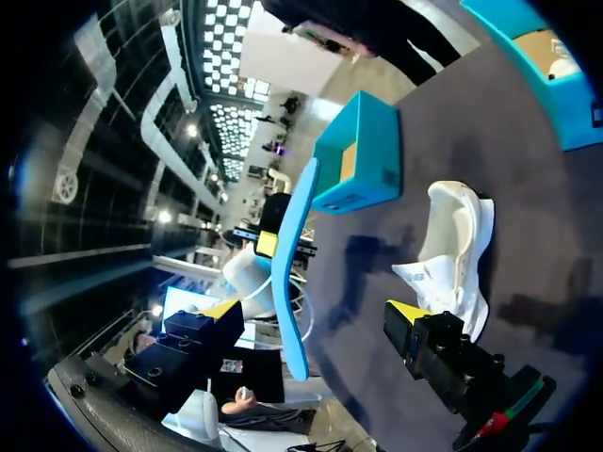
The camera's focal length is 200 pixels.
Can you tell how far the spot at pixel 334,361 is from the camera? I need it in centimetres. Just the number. 57.3
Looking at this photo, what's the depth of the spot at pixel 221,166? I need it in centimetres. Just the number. 715.4
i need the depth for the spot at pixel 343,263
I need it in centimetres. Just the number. 66.8
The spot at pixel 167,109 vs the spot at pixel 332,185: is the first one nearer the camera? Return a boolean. false
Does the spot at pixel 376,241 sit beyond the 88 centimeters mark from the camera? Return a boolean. false
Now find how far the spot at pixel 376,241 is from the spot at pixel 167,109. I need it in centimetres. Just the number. 707.6
